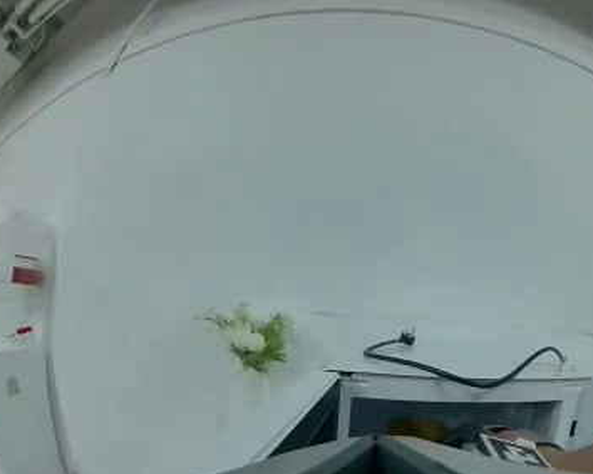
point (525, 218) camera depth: 51.8 cm
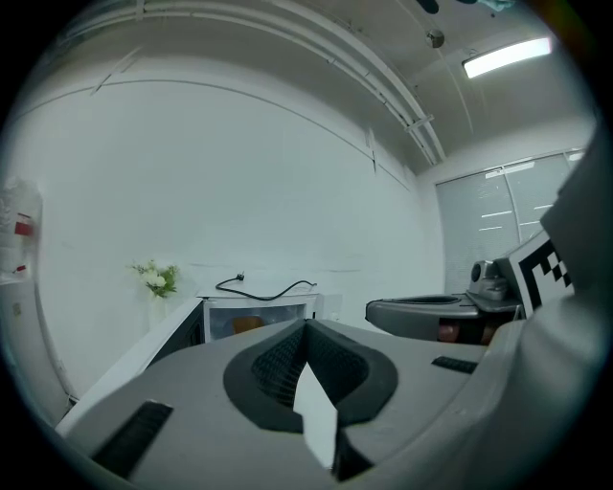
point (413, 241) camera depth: 169.2 cm
